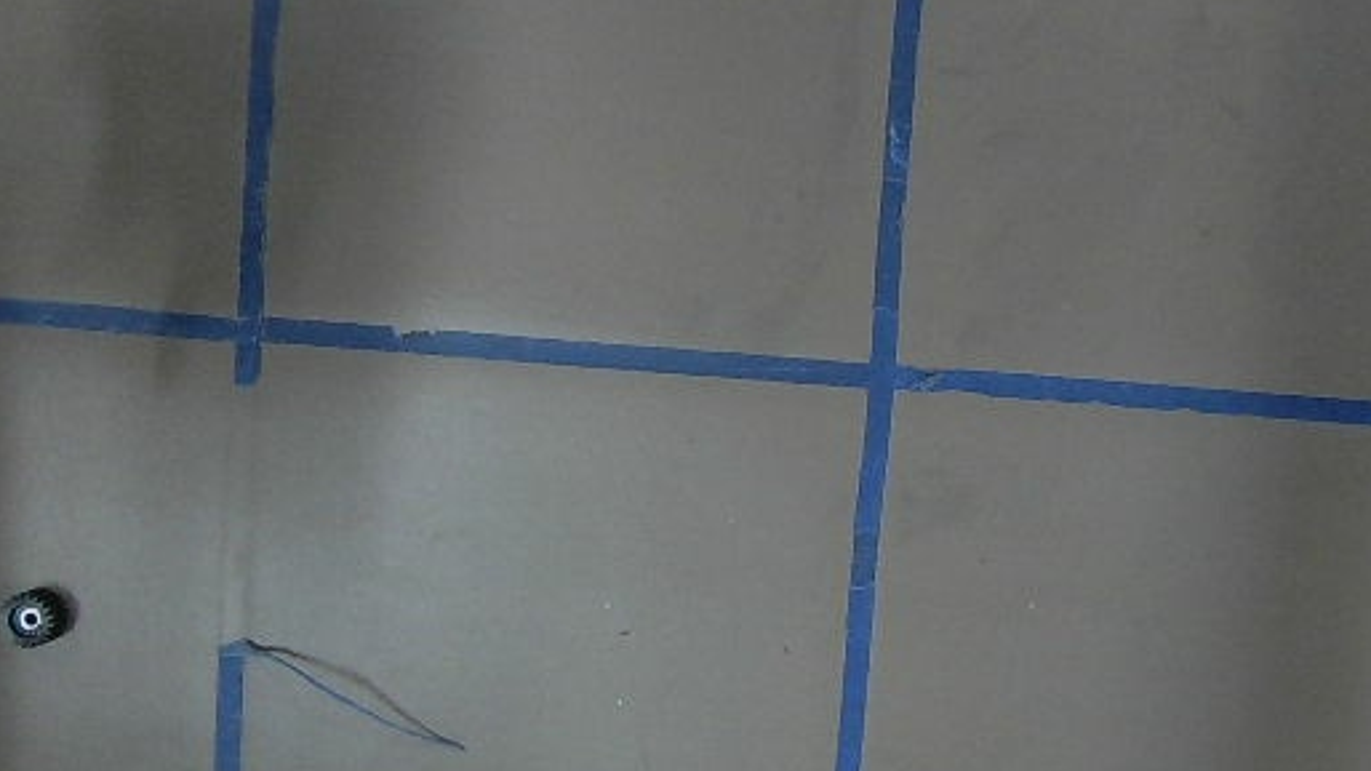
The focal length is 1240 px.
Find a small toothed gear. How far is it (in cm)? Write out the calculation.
Position in the image: (41, 612)
Edges: (8, 630), (67, 601)
Size in pixels = √((67 - 8)² + (630 - 601)²) = 66 px
Physical size ≈ 2.4 cm
Distance from the camera = focal length × physical size / size in pixels = 1240 × 2.4 / 66 = 45.1 cm
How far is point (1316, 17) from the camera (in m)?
0.48
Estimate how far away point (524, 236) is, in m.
0.48
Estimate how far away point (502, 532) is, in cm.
48.8
